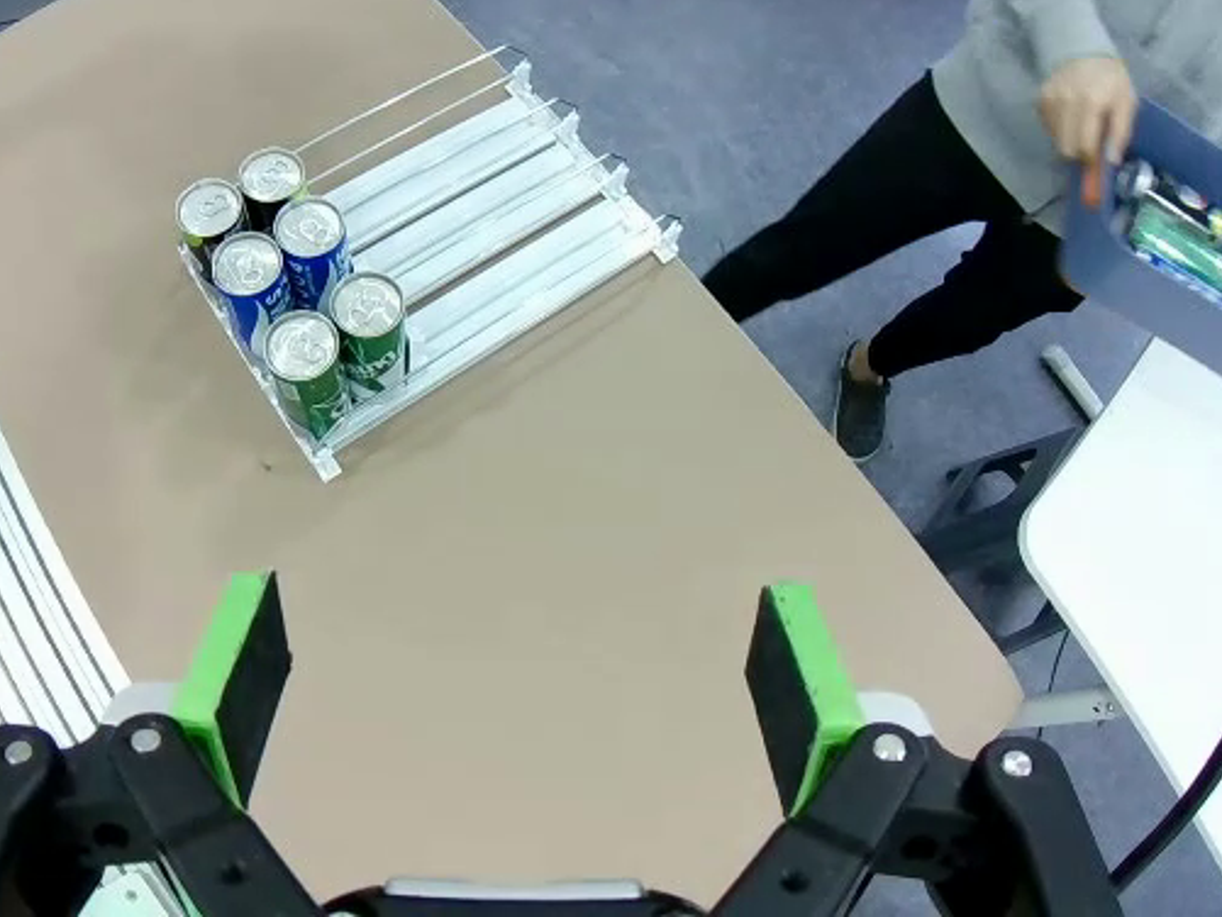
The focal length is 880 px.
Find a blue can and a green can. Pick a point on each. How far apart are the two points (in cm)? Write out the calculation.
Blue can: pixel (313, 235), depth ≈ 61.3 cm
Green can: pixel (301, 342), depth ≈ 58.1 cm
Offset across the image ≈ 7.7 cm
Depth offset = 61.3 − 58.1 = 3.2 cm
Total distance = √(offset across the image² + depth offset²) = √(7.7² + 3.2²) = 8.3 cm
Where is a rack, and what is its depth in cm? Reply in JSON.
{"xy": [496, 223], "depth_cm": 78.8}
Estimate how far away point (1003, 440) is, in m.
1.74
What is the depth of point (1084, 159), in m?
0.62
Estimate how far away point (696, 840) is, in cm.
59.3
